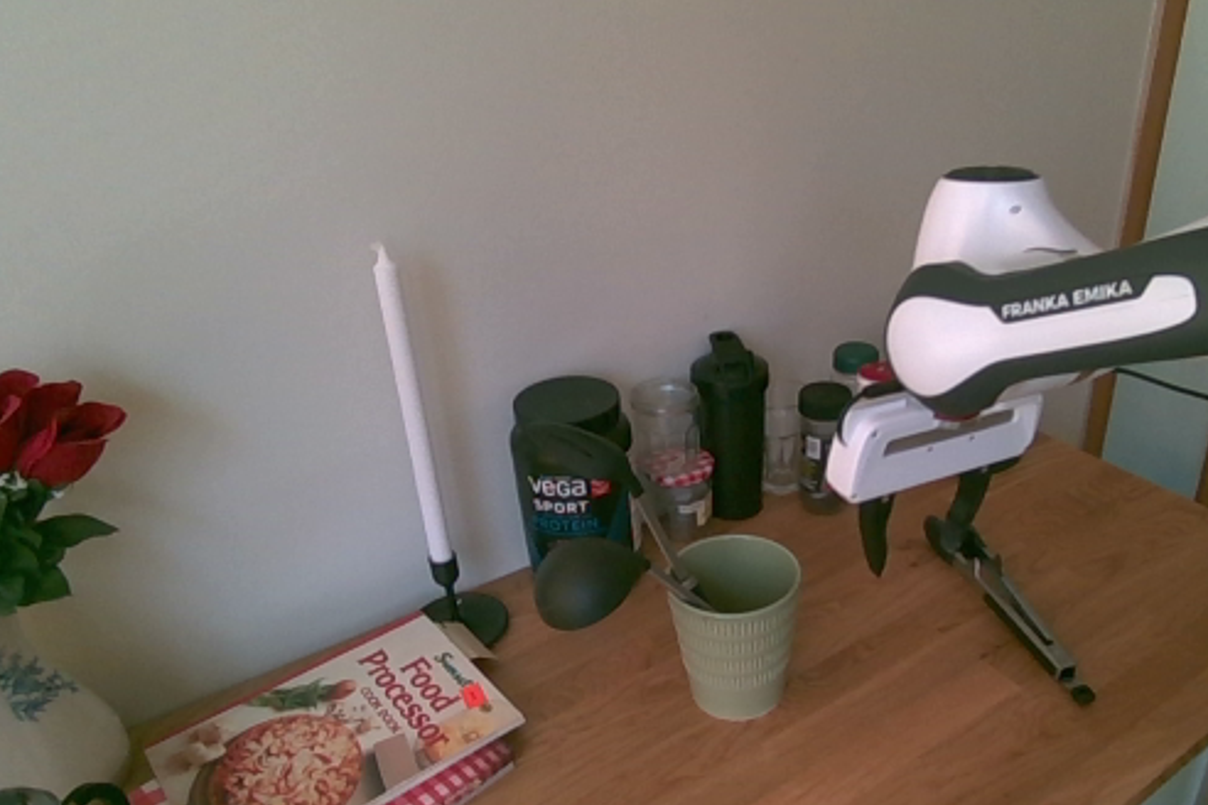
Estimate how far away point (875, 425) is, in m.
0.74
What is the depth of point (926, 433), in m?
0.78
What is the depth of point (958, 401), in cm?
60.4
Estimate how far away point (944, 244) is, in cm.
69.0
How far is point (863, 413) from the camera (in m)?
0.75
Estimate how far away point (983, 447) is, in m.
0.82
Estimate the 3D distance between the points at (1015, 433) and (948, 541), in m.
0.12
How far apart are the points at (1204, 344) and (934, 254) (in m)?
0.25
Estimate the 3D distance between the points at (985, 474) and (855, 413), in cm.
17.1
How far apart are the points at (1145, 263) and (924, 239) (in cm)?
23.6
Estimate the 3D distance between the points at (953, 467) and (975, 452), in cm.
2.4
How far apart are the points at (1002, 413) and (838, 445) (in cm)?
15.2
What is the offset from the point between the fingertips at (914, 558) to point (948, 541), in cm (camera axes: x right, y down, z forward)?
3.4, -1.5, 1.5
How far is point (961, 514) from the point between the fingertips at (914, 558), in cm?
5.8
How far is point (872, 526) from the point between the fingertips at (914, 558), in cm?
7.9
